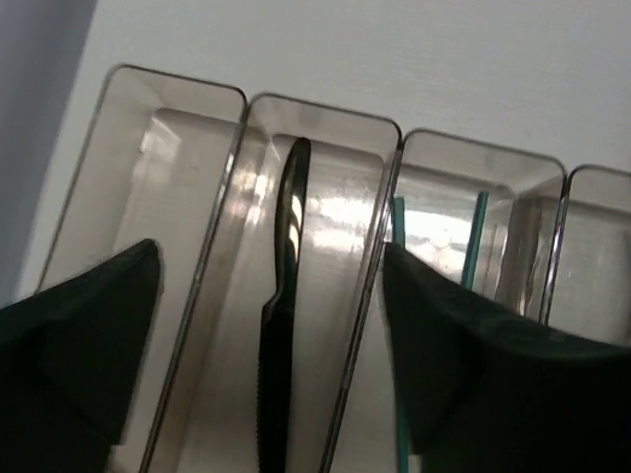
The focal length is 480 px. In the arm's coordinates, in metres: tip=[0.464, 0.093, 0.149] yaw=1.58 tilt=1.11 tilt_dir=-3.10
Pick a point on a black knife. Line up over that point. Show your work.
Black knife: at (282, 303)
Where the gripper would land: (293, 277)
Gap right in the image ~ -0.007 m
Gap up in the image ~ -0.015 m
Image right, in the arm's axes = (cos(yaw), sin(yaw)) = (cos(1.58), sin(1.58)) = (-0.009, 1.000)
Image up, in the arm's axes = (-sin(yaw), cos(yaw)) = (-1.000, -0.009)
Move = gap right * image right + gap up * image up = -0.007 * (-0.009, 1.000) + (-0.015) * (-1.000, -0.009) = (0.015, -0.007) m
Goal = tip + move = (0.464, 0.093) + (0.015, -0.007) = (0.479, 0.086) m
Distance to move = sqrt(0.015**2 + (-0.007)**2) = 0.017 m
Lined up before the move (within 0.02 m)? 0.017 < 0.02, so yes
